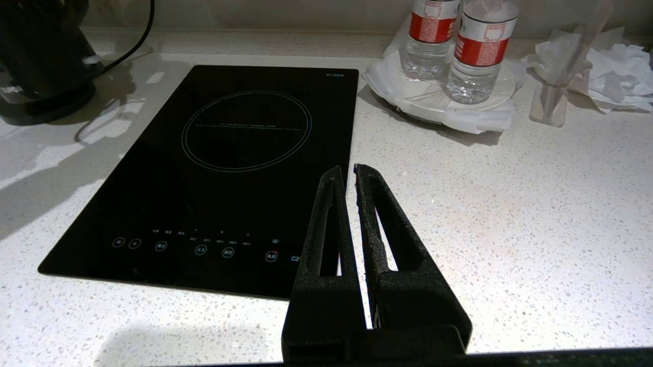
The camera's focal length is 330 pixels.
Give me the range from the camera to point [337, 102]. (in millimeters) Just the number.
Answer: 524
How far apart are point [457, 255] and point [337, 102] in real space, point to point (millimeters)? Just the number.
Answer: 297
What's the front-to-back distance from point [228, 242] to point [584, 153], relative to the camera (millimeters)? Just the number.
Answer: 87
How much distance separates the camera from point [481, 127] (millimeters)? Just the number.
Answer: 432
How far from the camera would you say point [228, 246] is (millimeters)? Just the number.
Answer: 357
Point [446, 158] is how far from the camera (millimeters)? Just the number.
Answer: 445
